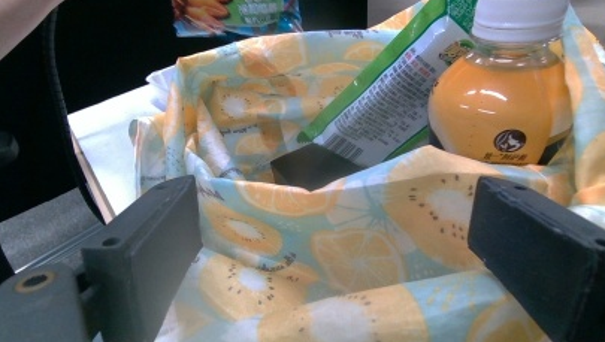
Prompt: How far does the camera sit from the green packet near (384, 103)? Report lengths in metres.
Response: Maybe 0.195 metres.

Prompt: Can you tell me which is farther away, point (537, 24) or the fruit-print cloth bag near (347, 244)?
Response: The farther one is the fruit-print cloth bag near (347, 244).

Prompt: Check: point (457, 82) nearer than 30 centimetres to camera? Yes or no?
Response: Yes.

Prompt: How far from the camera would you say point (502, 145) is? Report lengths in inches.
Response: It's about 5.1 inches away.

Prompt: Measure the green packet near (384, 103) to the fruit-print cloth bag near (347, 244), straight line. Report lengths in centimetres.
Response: ~9.5 centimetres

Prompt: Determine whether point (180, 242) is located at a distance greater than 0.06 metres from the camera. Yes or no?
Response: Yes.

